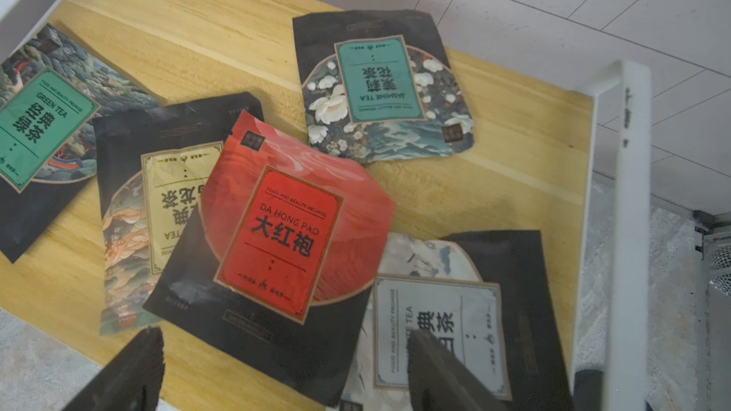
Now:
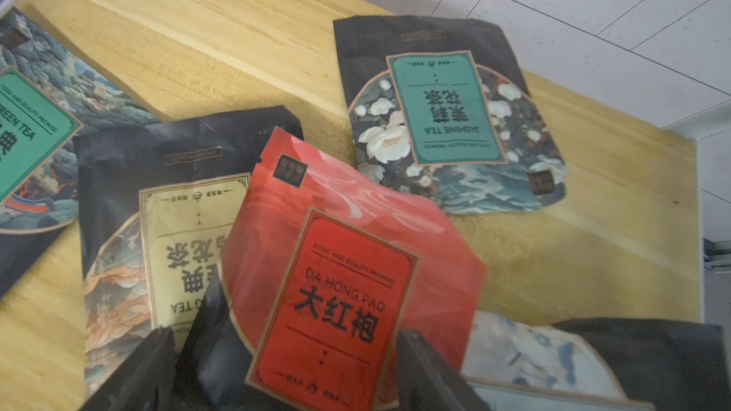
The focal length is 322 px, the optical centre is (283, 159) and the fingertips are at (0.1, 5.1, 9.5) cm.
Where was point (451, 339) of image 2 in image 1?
[368, 255]
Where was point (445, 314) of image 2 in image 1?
[363, 237]
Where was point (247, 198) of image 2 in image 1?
[220, 159]
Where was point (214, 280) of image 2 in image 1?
[195, 215]
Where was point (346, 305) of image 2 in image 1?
[289, 229]
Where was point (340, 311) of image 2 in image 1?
[285, 233]
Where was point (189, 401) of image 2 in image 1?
[171, 298]
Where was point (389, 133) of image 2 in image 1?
[332, 102]
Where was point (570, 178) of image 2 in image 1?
[481, 130]
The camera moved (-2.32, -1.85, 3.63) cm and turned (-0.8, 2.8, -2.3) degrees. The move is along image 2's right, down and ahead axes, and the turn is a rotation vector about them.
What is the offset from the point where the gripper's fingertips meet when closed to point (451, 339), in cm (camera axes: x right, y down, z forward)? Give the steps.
Same point in image 1: (368, 255)
Lens distortion: small
With the camera's turn undone = (368, 255) rotated by (0.8, -2.8, 2.3) degrees = (347, 252)
Disparity in x = 347 - 451 = -104 px
Pixels from centre = 347 - 283 = 64 px
Depth = (focal length * move right - pixels from centre * move ahead) / disparity = (322 * (-2.32) - 64 * 3.63) / (-104) = (-747.04 - 232.32) / (-104) = -979.36 / (-104) = 9.4 cm
Right of the camera ≈ 4.9 cm
Down from the camera ≈ 4.9 cm
From the fingertips = (right, down, depth) - fingertips = (4.9, 4.9, 9.4) - (0.1, 5.1, 9.5) = (4.8, -0.2, -0.1) cm
Between the fingers? maybe
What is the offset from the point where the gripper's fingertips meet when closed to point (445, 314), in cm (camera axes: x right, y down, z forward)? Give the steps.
Same point in image 1: (363, 237)
Lens distortion: small
With the camera's turn undone = (363, 237) rotated by (0.8, -2.8, 2.3) degrees = (343, 234)
Disparity in x = 343 - 445 = -102 px
Pixels from centre = 343 - 283 = 60 px
Depth = (focal length * move right - pixels from centre * move ahead) / disparity = (322 * (-2.32) - 60 * 3.63) / (-102) = (-747.04 - 217.8) / (-102) = -964.84 / (-102) = 9.5 cm
Right of the camera ≈ 4.8 cm
Down from the camera ≈ 4.2 cm
From the fingertips = (right, down, depth) - fingertips = (4.8, 4.2, 9.5) - (0.1, 5.1, 9.5) = (4.7, -0.9, 0.0) cm
Between the fingers? maybe
